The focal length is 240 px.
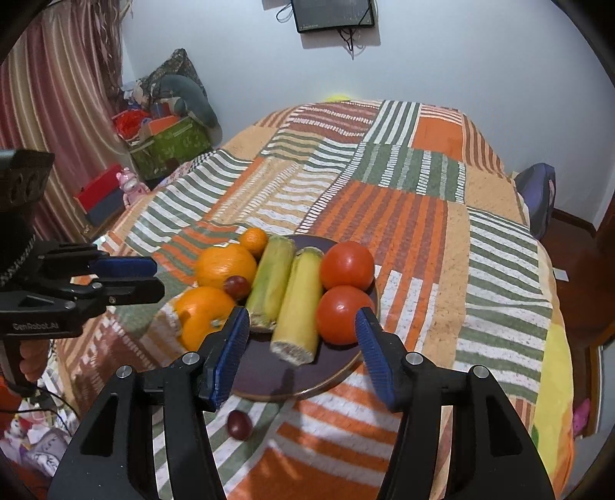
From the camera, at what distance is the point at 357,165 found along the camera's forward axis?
41.9 cm

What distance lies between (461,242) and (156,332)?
0.380 m

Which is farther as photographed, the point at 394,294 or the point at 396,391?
the point at 394,294

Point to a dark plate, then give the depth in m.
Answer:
(331,381), 0.156 m

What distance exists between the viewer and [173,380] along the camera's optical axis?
0.060 meters

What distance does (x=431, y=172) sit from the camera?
355 mm

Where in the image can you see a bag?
[538, 196]

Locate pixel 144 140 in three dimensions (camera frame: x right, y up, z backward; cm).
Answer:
(-101.3, 74.0, -116.7)

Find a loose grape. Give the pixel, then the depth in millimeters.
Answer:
(239, 424), 144 millimeters

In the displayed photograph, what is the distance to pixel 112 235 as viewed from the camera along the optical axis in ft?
1.200

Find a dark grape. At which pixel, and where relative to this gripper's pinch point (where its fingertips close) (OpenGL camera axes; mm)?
[236, 287], offset (-57, 9, -73)

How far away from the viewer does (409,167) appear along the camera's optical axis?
1.231 ft

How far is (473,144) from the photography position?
39.8 centimetres

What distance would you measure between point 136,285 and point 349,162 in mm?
411

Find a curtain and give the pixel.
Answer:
(58, 96)

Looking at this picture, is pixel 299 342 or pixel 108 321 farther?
pixel 108 321

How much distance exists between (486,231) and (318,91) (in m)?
1.245

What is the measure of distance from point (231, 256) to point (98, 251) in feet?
0.426

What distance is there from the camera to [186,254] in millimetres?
329

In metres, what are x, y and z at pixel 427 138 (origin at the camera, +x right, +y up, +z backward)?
(0.270, 0.250, -0.412)

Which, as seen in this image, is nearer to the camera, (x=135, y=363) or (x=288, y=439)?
(x=288, y=439)

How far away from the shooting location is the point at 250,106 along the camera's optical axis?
1.299m
